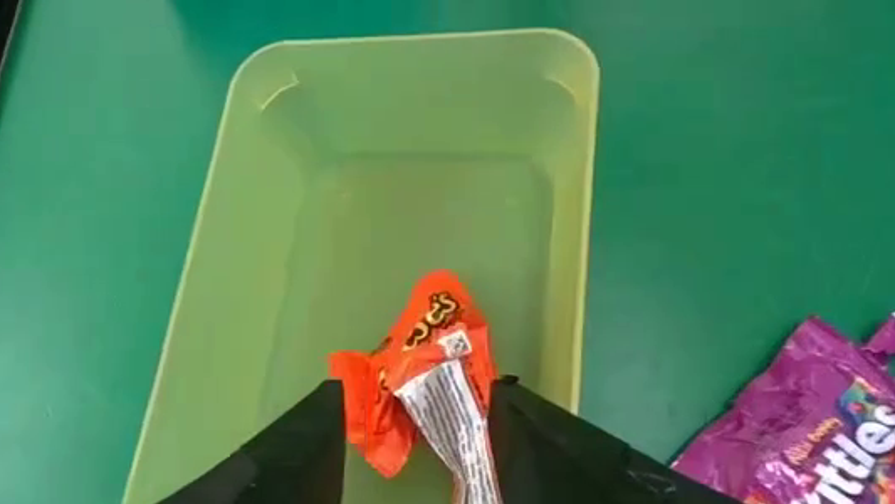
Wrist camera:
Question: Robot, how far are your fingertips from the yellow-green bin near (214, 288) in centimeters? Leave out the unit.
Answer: 10.7

